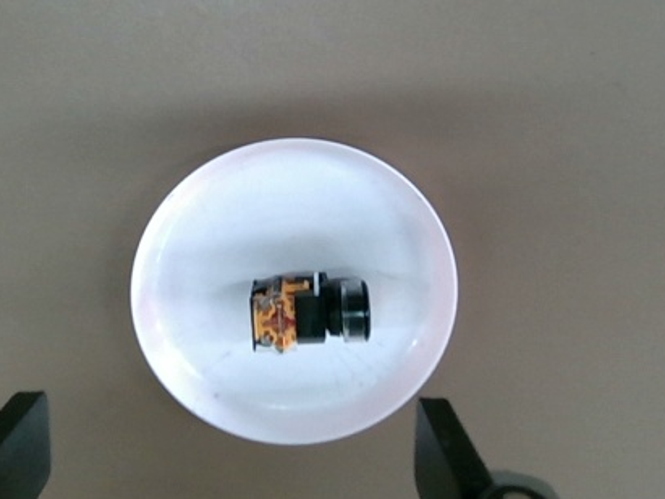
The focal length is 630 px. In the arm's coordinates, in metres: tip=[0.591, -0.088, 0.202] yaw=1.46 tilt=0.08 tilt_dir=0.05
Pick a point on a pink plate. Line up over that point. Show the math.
Pink plate: pixel (228, 248)
Going straight down, the gripper lands at: (252, 221)
Offset right in the image ≈ -0.013 m
Offset up in the image ≈ -0.017 m
Image right, in the arm's axes = (cos(yaw), sin(yaw)) = (cos(1.46), sin(1.46)) = (0.111, 0.994)
Image up, in the arm's axes = (-sin(yaw), cos(yaw)) = (-0.994, 0.111)
Move = offset right · image right + offset up · image up = -0.013 · (0.111, 0.994) + (-0.017) · (-0.994, 0.111) = (0.015, -0.015) m
Target = tip + move = (0.591, -0.088) + (0.015, -0.015) = (0.606, -0.103) m
Distance to move = √(0.015² + (-0.015)²) = 0.021 m
Lined up before moving (within 0.02 m)? 0.021 ≥ 0.02, so no
